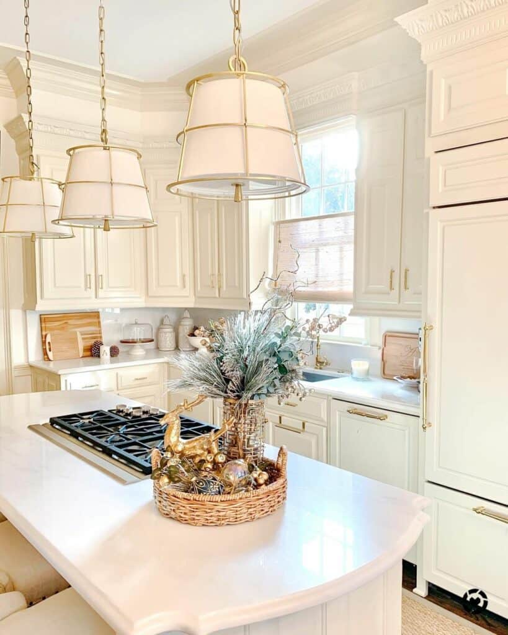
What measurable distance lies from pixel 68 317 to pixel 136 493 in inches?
113

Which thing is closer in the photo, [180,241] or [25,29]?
[25,29]

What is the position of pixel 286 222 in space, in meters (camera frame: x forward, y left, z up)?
(3.81, -0.24, 0.69)

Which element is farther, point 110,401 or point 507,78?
point 110,401

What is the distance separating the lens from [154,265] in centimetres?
426

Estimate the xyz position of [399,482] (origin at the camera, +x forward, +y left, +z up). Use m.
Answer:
(2.64, -0.73, -0.83)

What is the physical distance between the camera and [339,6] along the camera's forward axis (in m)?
2.82

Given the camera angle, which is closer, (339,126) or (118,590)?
(118,590)

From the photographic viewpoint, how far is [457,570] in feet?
7.63

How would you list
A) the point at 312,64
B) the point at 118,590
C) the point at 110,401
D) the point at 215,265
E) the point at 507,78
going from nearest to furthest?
the point at 118,590, the point at 507,78, the point at 110,401, the point at 312,64, the point at 215,265

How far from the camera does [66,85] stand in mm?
3785

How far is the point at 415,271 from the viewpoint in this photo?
2.83 m

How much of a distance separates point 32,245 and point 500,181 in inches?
121

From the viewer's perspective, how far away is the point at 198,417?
3916mm

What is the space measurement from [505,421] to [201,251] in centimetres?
270

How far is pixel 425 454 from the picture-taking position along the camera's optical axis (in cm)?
242

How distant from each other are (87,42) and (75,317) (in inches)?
77.3

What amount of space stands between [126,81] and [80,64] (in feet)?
1.26

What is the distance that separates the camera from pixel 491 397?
7.12ft

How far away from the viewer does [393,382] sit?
3.15 meters

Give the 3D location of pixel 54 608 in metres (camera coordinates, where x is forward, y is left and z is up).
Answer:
(1.33, 0.51, -0.74)

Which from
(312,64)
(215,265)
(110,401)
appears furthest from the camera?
(215,265)

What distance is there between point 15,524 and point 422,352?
1.78 metres
